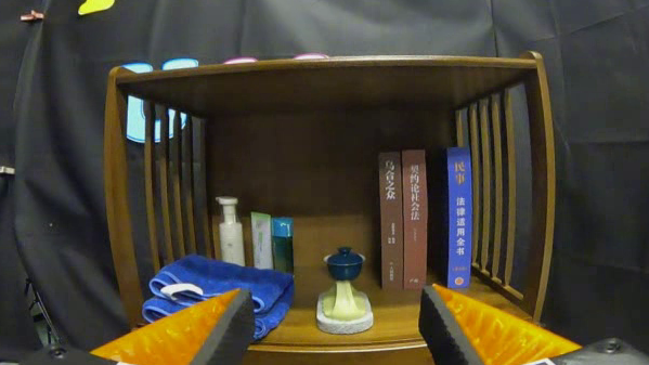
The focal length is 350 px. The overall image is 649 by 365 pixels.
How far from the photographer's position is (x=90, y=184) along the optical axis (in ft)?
3.741

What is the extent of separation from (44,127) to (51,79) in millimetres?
239

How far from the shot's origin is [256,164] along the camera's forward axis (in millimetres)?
766

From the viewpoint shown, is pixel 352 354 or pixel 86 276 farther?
pixel 86 276

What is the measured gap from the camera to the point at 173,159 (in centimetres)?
64.5

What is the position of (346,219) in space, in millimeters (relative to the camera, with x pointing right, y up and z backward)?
(45, -90, -746)

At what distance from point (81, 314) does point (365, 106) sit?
57.35 inches

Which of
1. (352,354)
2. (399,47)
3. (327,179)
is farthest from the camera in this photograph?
(399,47)

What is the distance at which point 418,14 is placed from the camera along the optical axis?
1133mm

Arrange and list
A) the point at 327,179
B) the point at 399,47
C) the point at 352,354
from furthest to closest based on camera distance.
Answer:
the point at 399,47 → the point at 327,179 → the point at 352,354

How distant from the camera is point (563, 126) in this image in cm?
90.3

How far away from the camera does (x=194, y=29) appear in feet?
3.828

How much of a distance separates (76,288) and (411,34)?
175.3cm

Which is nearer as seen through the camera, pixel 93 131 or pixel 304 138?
pixel 304 138

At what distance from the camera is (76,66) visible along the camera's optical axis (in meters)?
1.163

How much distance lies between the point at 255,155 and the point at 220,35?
0.716 metres

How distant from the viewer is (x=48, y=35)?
1131 mm

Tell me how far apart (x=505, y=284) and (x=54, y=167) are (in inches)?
60.05

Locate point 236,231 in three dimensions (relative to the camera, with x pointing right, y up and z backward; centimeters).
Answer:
(-16.4, -10.7, -64.8)

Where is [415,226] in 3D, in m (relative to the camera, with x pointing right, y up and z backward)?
(0.145, -0.083, -0.553)

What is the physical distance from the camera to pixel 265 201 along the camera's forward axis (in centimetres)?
76.5

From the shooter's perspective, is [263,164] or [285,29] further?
[285,29]

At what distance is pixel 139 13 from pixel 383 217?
1362mm
